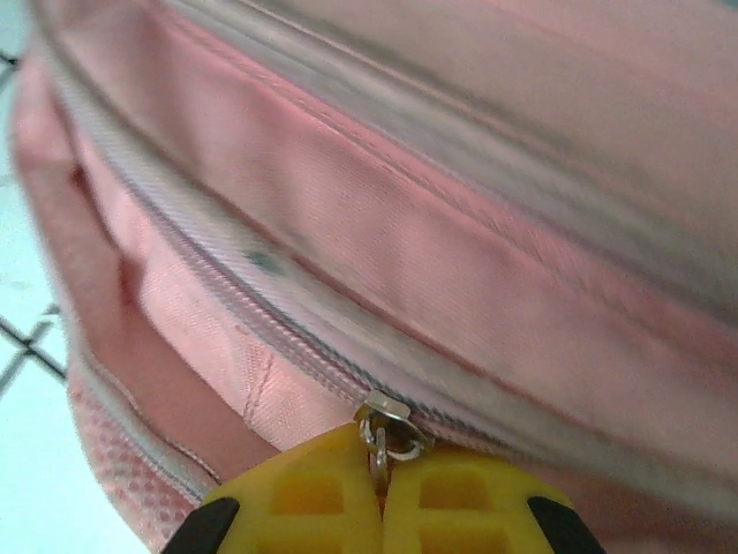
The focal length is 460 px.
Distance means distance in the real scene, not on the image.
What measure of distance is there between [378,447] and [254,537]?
27mm

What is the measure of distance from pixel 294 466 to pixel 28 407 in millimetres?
174

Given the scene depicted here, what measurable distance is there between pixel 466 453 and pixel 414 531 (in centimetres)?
2.2

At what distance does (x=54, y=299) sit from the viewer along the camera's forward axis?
19.5 centimetres

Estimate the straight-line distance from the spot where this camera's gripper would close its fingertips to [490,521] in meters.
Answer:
0.038

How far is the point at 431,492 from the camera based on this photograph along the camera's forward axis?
7.0 centimetres

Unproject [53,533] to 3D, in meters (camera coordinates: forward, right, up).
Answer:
(0.175, -0.122, -0.098)

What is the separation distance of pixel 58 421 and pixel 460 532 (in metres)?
0.189

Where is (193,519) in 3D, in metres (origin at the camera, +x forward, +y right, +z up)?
(0.059, -0.023, -0.031)

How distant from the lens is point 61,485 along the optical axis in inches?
7.03

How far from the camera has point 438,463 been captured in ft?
0.239

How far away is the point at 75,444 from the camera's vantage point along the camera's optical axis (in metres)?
0.181

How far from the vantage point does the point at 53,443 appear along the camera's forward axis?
0.599ft

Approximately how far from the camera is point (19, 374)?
0.625 feet

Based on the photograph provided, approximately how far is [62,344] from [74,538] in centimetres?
7.6

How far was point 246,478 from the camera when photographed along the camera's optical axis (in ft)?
0.227

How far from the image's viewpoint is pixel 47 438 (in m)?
0.183

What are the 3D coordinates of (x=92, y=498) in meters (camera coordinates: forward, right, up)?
(0.176, -0.108, -0.084)
